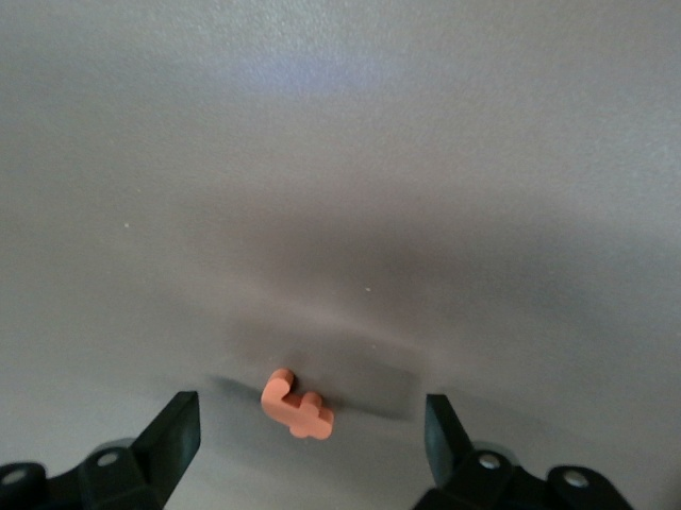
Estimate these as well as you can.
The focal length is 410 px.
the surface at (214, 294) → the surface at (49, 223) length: 67mm
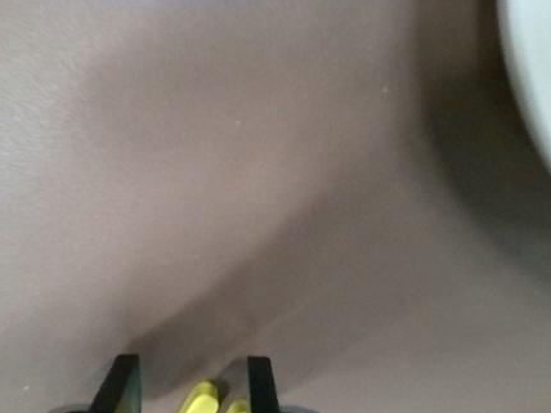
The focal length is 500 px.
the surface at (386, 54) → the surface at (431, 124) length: 25mm
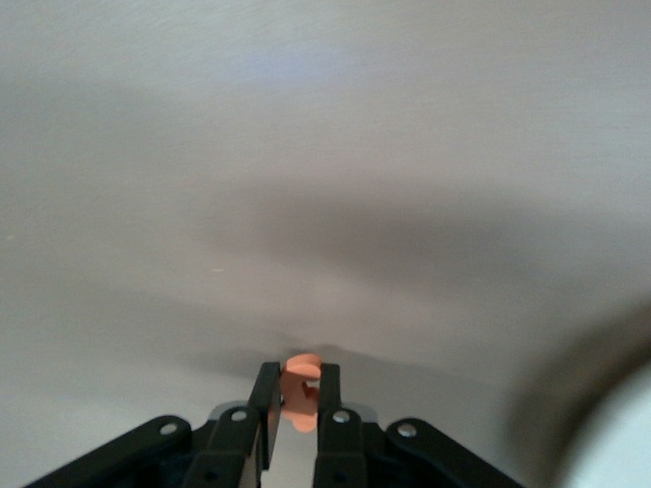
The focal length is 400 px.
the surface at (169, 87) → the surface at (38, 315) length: 121mm
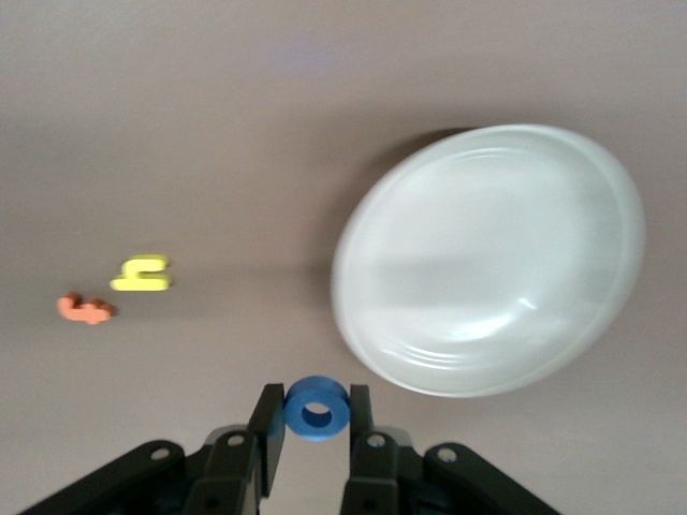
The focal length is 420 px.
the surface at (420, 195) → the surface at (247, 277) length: 126mm
